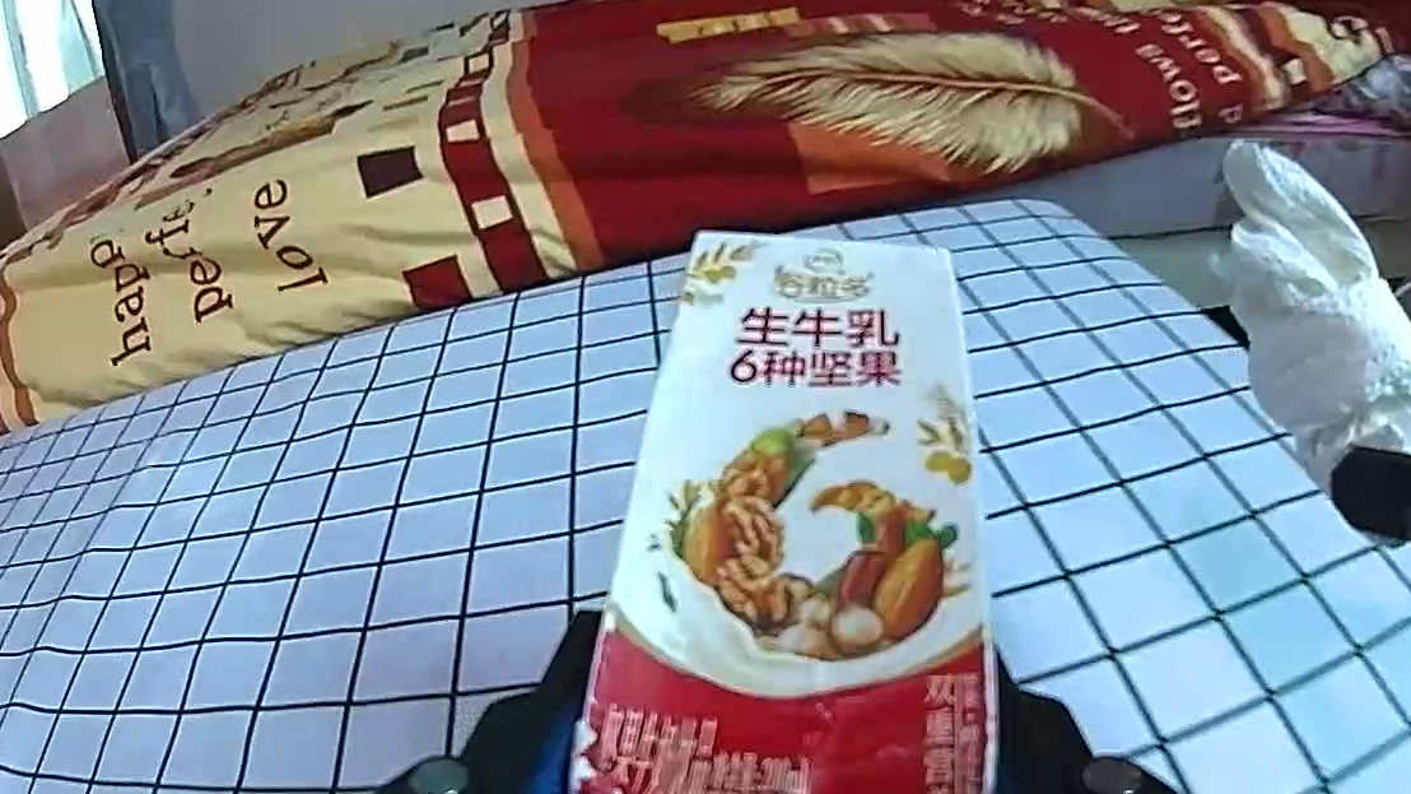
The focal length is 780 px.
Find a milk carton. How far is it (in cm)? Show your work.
Location: (815, 532)
Edges: (619, 543), (982, 572)
Apparent size = √((982 - 619)² + (572 - 543)²) = 364 px
Real size ≈ 4.9 cm
Depth = focal length · real size / apparent size = 780 · 4.9 / 364 = 10.5 cm
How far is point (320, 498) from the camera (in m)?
0.351
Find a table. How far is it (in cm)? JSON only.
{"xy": [159, 583], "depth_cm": 30.5}
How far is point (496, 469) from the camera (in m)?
0.359
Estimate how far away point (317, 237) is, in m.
0.487
